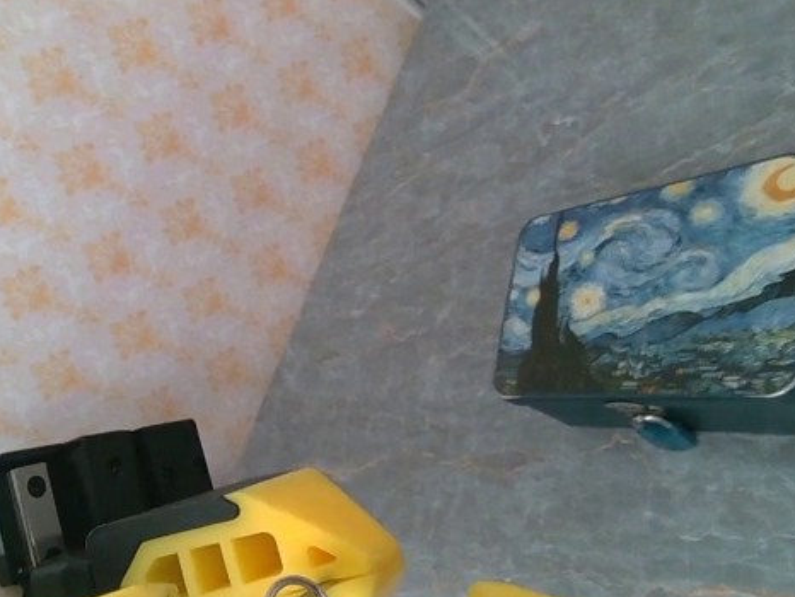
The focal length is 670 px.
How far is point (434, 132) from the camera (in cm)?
70.7
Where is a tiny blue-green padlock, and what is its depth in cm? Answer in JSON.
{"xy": [661, 428], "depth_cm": 38.3}
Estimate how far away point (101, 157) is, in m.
0.709
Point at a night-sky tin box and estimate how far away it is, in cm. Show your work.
Location: (673, 299)
Opposite edges: (664, 184), (690, 446)
Apparent size = √((690 - 664)² + (446 - 184)²) = 263 px
True size ≈ 15.1 cm
Distance = focal length · true size / apparent size = 670 · 15.1 / 263 = 38.5 cm
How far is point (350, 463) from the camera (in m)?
0.636
